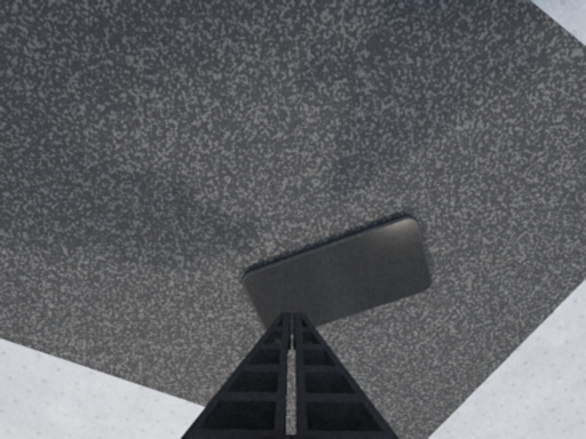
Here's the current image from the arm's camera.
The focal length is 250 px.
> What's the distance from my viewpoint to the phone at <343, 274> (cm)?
21.0 centimeters
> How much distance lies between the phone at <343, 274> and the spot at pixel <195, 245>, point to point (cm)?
12.5 centimeters
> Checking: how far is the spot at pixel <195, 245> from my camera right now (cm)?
20.6 centimeters
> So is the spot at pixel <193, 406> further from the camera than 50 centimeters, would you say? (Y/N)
N
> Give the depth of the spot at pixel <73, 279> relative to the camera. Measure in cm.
21.2 centimeters
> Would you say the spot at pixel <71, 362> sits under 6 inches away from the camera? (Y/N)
N
